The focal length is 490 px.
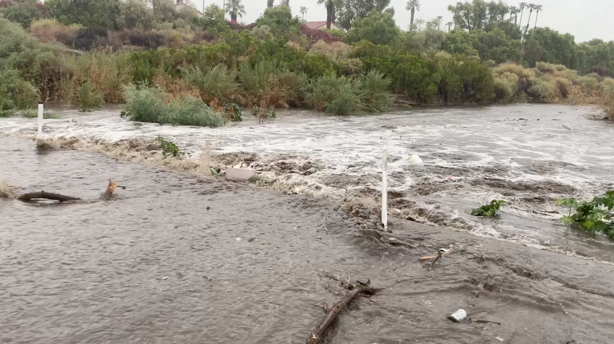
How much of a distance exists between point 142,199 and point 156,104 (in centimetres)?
776

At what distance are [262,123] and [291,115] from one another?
9.33 feet

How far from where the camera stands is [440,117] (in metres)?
17.9

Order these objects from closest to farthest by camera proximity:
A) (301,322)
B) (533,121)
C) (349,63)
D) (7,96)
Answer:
(301,322)
(7,96)
(533,121)
(349,63)

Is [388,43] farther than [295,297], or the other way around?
[388,43]

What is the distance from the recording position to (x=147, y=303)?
10.4ft

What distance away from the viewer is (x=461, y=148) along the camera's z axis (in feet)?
34.3

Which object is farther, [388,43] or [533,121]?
[388,43]

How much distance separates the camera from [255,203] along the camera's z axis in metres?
5.57

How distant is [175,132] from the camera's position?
11156mm

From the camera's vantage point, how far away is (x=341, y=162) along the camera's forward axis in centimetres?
832

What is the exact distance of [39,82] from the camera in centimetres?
1650

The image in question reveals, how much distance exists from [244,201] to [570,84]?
3803 centimetres

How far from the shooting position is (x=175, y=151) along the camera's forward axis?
8.11m

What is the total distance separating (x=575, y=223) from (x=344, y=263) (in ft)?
9.38

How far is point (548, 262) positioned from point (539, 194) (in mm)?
2834

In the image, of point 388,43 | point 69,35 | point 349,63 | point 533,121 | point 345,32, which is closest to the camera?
point 533,121

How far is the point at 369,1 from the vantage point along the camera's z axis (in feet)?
206

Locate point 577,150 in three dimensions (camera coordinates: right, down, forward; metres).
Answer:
(5.91, -0.48, 10.69)

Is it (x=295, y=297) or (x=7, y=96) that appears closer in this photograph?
(x=295, y=297)

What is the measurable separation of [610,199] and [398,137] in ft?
23.8

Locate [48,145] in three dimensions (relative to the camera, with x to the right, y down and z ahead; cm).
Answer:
(-441, -44, 833)

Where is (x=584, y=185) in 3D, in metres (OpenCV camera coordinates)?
(4.09, 0.19, 7.20)
